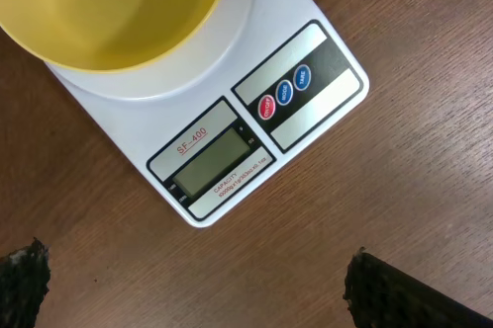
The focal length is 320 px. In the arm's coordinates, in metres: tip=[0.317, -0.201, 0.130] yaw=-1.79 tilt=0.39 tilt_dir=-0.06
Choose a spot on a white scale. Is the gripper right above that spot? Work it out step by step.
White scale: at (209, 115)
Spot straight below the gripper: (212, 191)
Error right in the picture ≈ -0.003 m
Error up in the picture ≈ 0.051 m
Picture right, in the arm's axes = (cos(yaw), sin(yaw)) = (cos(-1.79), sin(-1.79)) = (-0.217, -0.976)
Picture up, in the arm's axes = (-sin(yaw), cos(yaw)) = (0.976, -0.217)
Move = error right × picture right + error up × picture up = -0.003 × (-0.217, -0.976) + 0.051 × (0.976, -0.217) = (0.050, -0.008) m
Target = tip + move = (0.317, -0.201) + (0.050, -0.008) = (0.367, -0.209) m
Distance to move = √(0.050² + (-0.008)²) = 0.051 m
Lined up (within 0.02 m)? 0.051 ≥ 0.02, so no
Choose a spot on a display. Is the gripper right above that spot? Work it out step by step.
Display: at (225, 151)
Spot straight below the gripper: (212, 191)
Error right in the picture ≈ 0.007 m
Error up in the picture ≈ 0.027 m
Picture right, in the arm's axes = (cos(yaw), sin(yaw)) = (cos(-1.79), sin(-1.79)) = (-0.217, -0.976)
Picture up, in the arm's axes = (-sin(yaw), cos(yaw)) = (0.976, -0.217)
Move = error right × picture right + error up × picture up = 0.007 × (-0.217, -0.976) + 0.027 × (0.976, -0.217) = (0.025, -0.013) m
Target = tip + move = (0.317, -0.201) + (0.025, -0.013) = (0.342, -0.214) m
Distance to move = √(0.025² + (-0.013)²) = 0.028 m
Lined up (within 0.02 m)? 0.028 ≥ 0.02, so no
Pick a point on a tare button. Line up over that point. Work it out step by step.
Tare button: at (284, 88)
Spot straight below the gripper: (212, 191)
Error right in the picture ≈ 0.044 m
Error up in the picture ≈ 0.068 m
Picture right, in the arm's axes = (cos(yaw), sin(yaw)) = (cos(-1.79), sin(-1.79)) = (-0.217, -0.976)
Picture up, in the arm's axes = (-sin(yaw), cos(yaw)) = (0.976, -0.217)
Move = error right × picture right + error up × picture up = 0.044 × (-0.217, -0.976) + 0.068 × (0.976, -0.217) = (0.057, -0.058) m
Target = tip + move = (0.317, -0.201) + (0.057, -0.058) = (0.374, -0.259) m
Distance to move = √(0.057² + (-0.058)²) = 0.081 m
Lined up before the move (within 0.02 m)? 0.081 ≥ 0.02, so no
